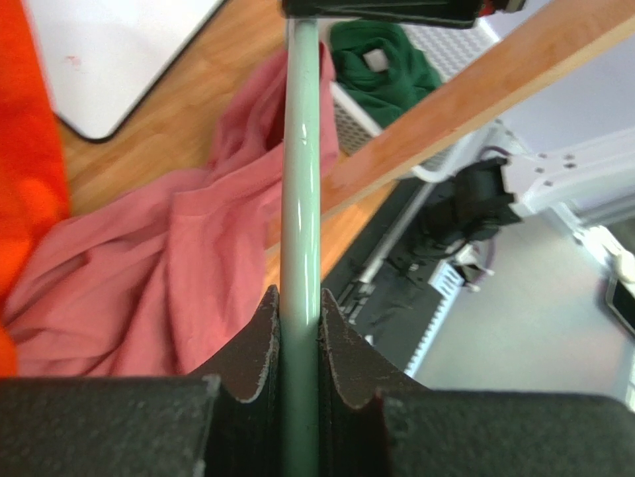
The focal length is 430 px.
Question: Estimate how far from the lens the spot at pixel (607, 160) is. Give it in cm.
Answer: About 44.2 cm.

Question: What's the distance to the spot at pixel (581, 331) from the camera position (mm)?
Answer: About 733 mm.

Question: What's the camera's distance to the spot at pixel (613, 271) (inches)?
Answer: About 32.5 in.

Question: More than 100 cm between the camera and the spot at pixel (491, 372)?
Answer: No.

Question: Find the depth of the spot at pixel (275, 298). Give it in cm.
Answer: About 13.0 cm.

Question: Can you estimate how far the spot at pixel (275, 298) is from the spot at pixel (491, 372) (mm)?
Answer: About 569 mm.

